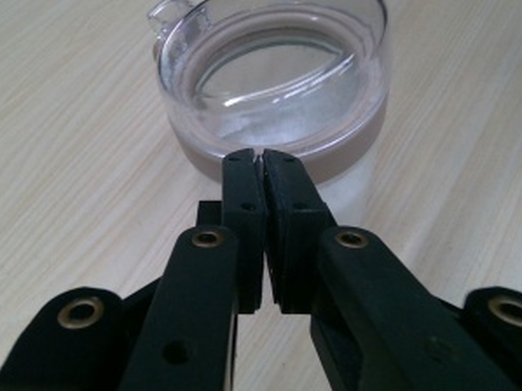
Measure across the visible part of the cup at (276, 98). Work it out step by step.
Actual span ~ 7.7 cm
Edge pixels: (164, 98), (386, 98)
Span in pixels = 386 - 164 = 222 px
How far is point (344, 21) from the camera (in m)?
0.14
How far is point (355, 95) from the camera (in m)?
0.13
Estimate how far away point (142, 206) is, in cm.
23.1
